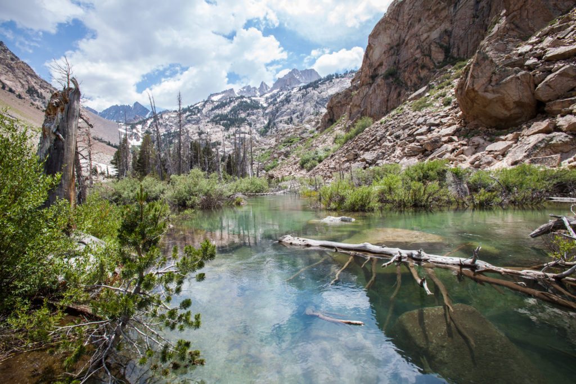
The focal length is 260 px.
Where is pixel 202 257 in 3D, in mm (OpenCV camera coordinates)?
(-959, 734, 2980)

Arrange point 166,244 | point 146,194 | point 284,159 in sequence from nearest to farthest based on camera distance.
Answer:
point 146,194 < point 166,244 < point 284,159

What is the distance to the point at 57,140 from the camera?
5.61 m

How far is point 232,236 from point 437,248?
7.60m

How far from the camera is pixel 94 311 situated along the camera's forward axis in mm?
2445

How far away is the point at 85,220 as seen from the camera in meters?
4.94

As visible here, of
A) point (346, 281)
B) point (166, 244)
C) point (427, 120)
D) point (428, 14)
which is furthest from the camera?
point (428, 14)

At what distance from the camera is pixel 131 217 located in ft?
9.70

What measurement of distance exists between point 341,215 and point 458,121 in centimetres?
1892

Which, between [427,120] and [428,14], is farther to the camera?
[428,14]

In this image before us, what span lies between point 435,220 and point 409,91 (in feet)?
109

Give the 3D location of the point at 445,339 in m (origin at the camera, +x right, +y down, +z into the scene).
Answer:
(2.25, 2.11, 3.79)

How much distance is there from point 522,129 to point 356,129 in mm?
23293

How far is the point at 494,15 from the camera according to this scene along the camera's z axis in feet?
106

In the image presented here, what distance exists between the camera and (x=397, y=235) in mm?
9469

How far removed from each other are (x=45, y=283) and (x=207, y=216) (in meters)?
14.3

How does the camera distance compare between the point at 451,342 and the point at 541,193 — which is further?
the point at 541,193

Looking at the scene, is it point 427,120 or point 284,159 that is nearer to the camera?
point 427,120

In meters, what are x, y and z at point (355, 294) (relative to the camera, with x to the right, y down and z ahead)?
(1.36, 2.08, 5.35)

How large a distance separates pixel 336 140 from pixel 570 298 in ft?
155

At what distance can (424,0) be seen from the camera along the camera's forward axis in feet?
131

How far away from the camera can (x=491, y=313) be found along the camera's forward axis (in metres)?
4.39

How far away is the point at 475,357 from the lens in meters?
3.41
